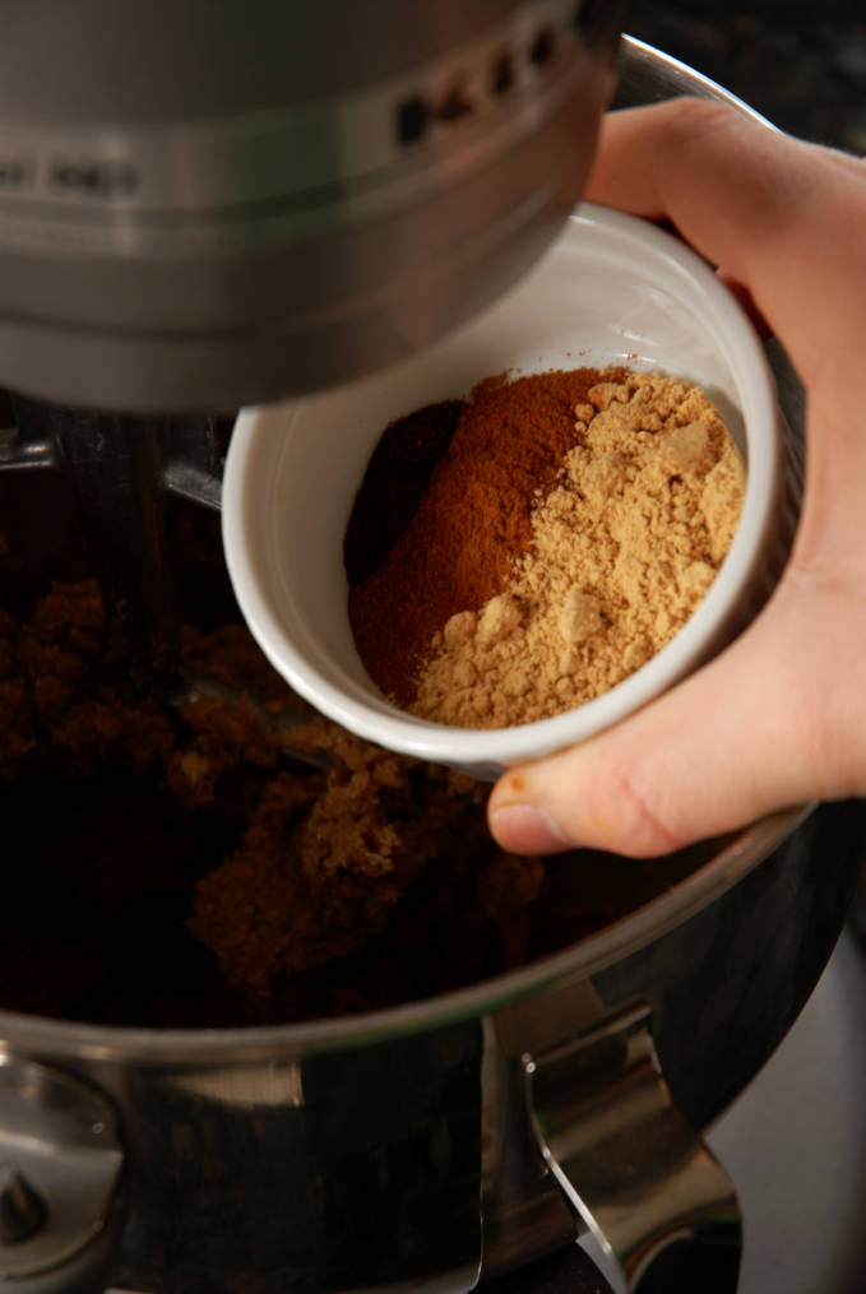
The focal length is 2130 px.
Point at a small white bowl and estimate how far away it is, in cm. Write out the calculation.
Location: (522, 333)
Edges: (254, 631), (748, 321)
Size in the image = √((748 - 254)² + (631 - 321)²) = 583 px
Real size ≈ 8.7 cm
Distance = focal length × real size / size in the image = 2130 × 8.7 / 583 = 31.8 cm
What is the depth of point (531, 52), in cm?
20.4
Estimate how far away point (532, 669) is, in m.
0.302
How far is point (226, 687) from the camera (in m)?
0.400
